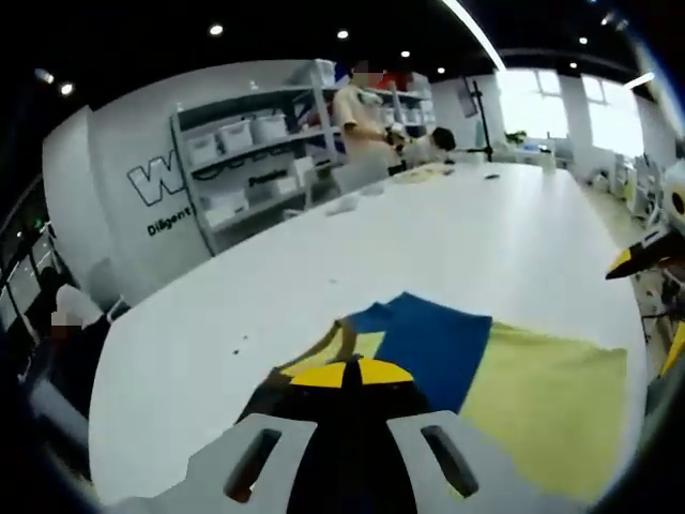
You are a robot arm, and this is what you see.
1. Guess how far the point at <473, 178> is from the lens. Use centimetres. Tell me briefly.
Somewhere near 100.5 cm.
2. Please tell me the depth of the point at <498, 148> as seen from the camera. Use centimetres. Tell me briefly.
It's 236.4 cm away.
3. how far away is the point at <438, 116> from the point at <498, 148>
Use centimetres. Tell me briefly.
It's about 259.6 cm.
4. Taking depth into account, what's the distance between the point at <252, 163> and the point at <473, 178> in centimetres? Tell me briefly.
Just about 232.4 cm.
5. Find the distance between the point at <438, 116> and the camera. Use centimetres. Tell me briefly.
That's 425.8 cm.
6. I want to know how far the point at <487, 182> is from the point at <384, 379>. Use centimetres. Tell me briefly.
Around 110.1 cm.
7. Estimate the extra distance from the camera to the point at <252, 163> compared with the point at <384, 187>. Use centimetres. Tell me briefly.
Depth difference is 121.0 cm.
8. What is the depth value of the point at <384, 379> in centimetres? Tell me briefly.
8.3 cm.
